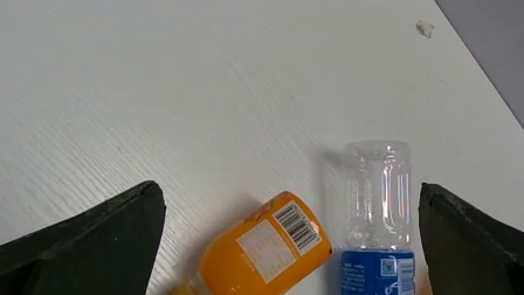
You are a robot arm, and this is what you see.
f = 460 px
The blue label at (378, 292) is out of line with the gripper, and to fix that it must be moved in the image to the left.
To line the bottle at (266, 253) up with the gripper, the robot's other arm would have to move it in this image to the right.
